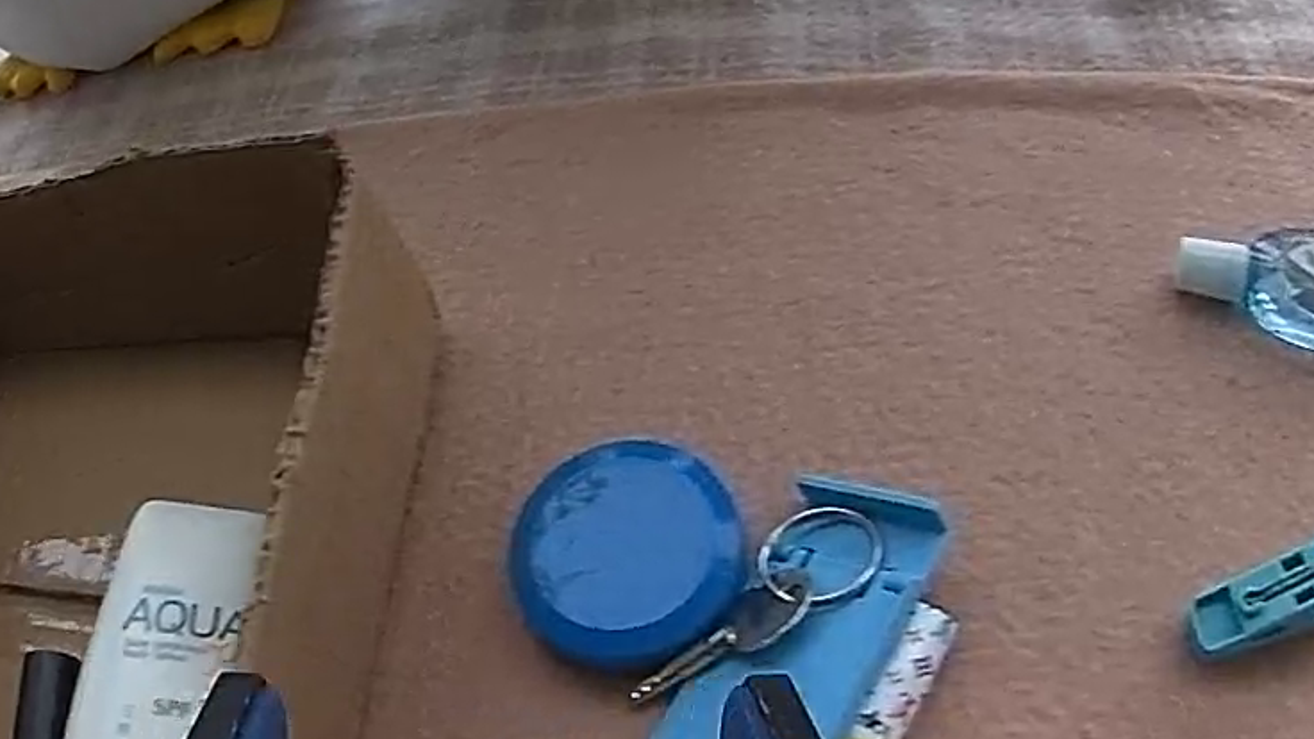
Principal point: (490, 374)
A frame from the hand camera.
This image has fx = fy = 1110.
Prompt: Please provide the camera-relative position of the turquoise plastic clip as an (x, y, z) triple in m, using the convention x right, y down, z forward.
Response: (0.156, 0.032, 0.169)

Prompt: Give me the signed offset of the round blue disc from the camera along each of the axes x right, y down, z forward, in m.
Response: (0.026, 0.029, 0.223)

